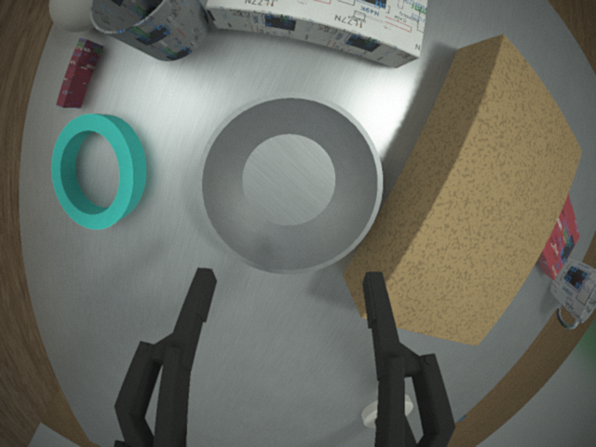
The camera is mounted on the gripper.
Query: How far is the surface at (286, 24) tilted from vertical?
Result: About 0°
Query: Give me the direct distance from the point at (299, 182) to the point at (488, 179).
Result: About 15.3 cm
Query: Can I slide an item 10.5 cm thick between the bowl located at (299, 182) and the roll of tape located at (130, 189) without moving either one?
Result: No
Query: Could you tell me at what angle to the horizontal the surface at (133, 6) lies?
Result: About 89°
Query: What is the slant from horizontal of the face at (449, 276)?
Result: About 0°
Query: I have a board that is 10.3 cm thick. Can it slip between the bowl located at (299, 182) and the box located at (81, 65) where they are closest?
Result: Yes
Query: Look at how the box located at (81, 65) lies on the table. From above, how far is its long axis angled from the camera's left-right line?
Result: About 64°
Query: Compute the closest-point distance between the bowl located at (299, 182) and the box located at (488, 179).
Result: About 1.9 cm
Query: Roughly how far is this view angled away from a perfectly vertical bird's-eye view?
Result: About 20°
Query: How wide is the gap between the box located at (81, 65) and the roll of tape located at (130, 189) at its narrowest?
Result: About 1.5 cm
